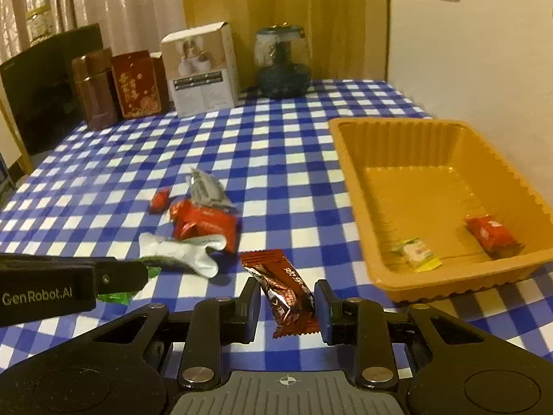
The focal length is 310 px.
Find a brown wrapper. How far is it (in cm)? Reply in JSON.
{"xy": [291, 301], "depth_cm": 13.3}
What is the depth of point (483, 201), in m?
0.330
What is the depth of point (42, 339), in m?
0.222
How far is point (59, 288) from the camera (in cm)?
8.5
